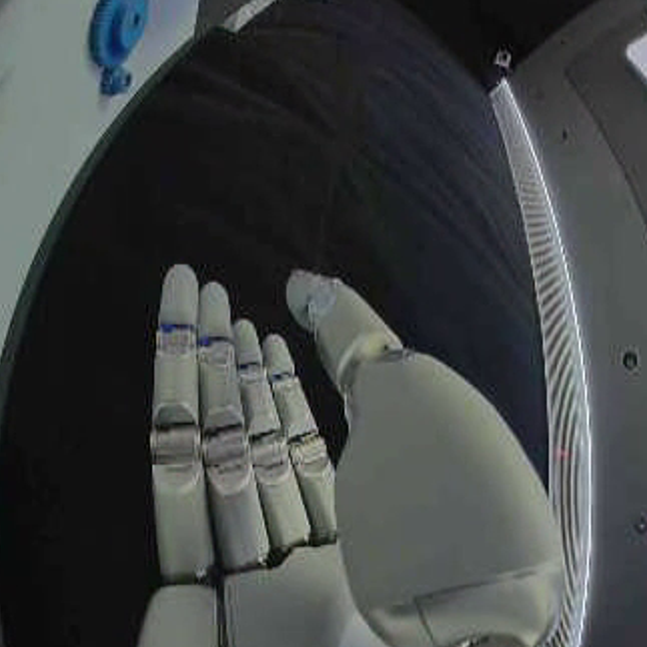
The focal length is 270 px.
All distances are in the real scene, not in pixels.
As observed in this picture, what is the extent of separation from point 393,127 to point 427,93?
61.4 cm

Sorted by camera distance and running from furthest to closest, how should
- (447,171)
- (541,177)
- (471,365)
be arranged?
(541,177)
(447,171)
(471,365)

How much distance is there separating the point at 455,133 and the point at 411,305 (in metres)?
1.193

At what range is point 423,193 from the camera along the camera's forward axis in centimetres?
107.5

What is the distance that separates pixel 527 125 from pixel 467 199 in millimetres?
1520

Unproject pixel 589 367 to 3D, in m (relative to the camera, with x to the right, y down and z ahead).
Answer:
(1.548, 0.136, 1.091)

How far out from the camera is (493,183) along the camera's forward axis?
5.017ft

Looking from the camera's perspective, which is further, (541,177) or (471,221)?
(541,177)

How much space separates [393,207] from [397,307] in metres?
0.326

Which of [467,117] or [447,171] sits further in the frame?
[467,117]

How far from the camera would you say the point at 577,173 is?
1.301 m

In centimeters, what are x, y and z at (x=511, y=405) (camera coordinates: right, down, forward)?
(85.8, 27.7, 102.0)

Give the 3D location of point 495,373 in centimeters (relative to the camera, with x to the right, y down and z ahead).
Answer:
(74.5, 15.4, 101.5)

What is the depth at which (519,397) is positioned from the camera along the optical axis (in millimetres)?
1068

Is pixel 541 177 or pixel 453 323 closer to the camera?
pixel 453 323

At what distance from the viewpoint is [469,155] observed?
1446mm

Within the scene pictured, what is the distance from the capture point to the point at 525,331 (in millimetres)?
1231

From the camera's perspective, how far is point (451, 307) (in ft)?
3.187

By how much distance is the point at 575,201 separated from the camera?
131.6 cm

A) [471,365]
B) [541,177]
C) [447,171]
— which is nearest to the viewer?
[471,365]

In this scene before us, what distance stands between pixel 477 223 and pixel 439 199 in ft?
0.986

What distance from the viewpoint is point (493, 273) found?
3.949 ft

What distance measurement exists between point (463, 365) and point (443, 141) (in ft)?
3.403
